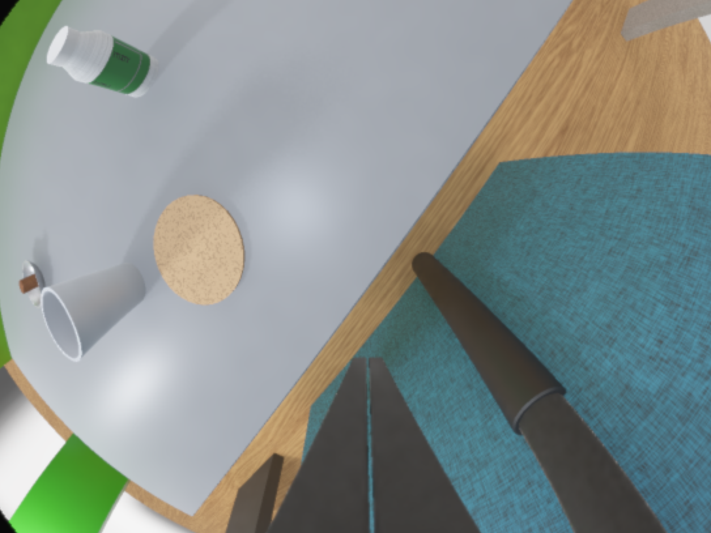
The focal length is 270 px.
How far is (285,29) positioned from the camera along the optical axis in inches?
6.58

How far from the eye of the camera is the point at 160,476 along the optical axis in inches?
14.05

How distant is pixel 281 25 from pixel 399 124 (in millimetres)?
141

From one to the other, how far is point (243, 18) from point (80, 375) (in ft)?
1.907

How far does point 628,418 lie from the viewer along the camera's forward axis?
153mm

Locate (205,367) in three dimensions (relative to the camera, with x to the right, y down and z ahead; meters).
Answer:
(-0.167, 0.111, 0.259)

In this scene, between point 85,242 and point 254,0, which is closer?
point 254,0

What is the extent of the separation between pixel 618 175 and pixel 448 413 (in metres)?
0.547

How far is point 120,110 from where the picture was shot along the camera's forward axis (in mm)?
179

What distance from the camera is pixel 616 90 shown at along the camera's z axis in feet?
2.280

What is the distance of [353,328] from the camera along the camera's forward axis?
3.359 feet

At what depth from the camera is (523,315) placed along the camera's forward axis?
40.9 cm

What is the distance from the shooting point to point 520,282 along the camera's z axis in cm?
46.0

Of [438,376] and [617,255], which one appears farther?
[438,376]

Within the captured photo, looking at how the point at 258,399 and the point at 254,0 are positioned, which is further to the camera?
the point at 258,399

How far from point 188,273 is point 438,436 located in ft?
1.526

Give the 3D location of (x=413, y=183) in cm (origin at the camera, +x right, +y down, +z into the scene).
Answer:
(4.6, -6.6, 20.7)
